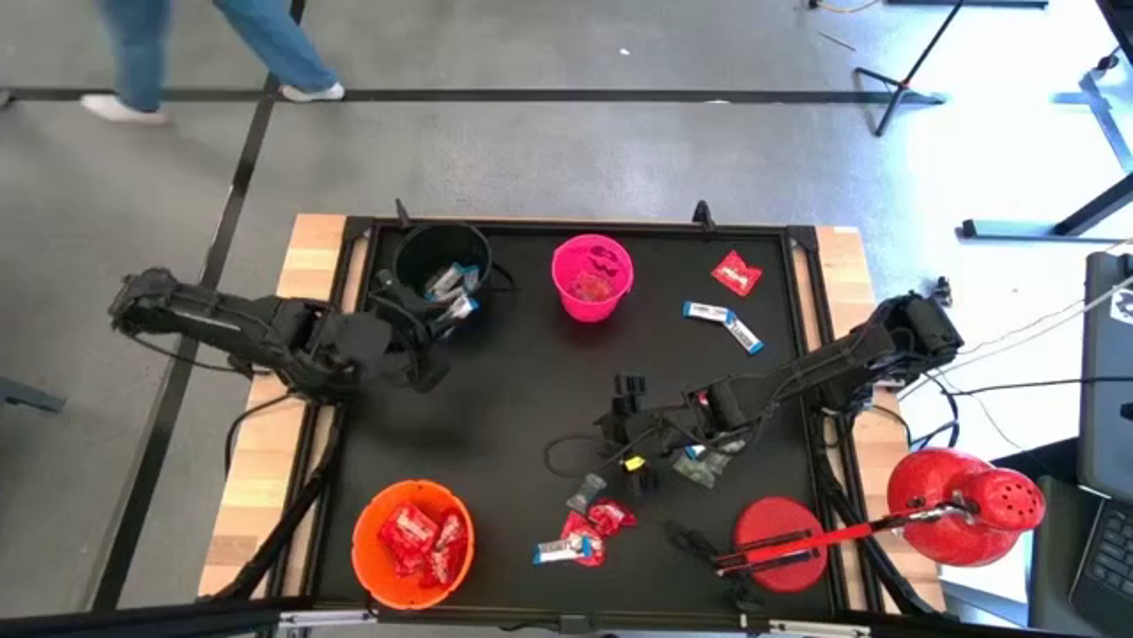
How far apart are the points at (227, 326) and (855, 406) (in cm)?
93.5
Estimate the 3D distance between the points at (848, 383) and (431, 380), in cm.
63.8
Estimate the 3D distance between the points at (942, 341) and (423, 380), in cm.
66.0
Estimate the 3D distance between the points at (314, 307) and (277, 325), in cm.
5.3
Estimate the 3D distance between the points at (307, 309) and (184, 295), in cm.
15.8
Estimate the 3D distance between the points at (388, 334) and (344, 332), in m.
0.096
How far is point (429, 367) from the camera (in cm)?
77.6
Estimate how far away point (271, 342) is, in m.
0.700
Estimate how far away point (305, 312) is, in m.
0.723
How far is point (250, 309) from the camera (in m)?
0.720
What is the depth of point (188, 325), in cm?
81.6
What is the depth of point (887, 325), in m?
0.726
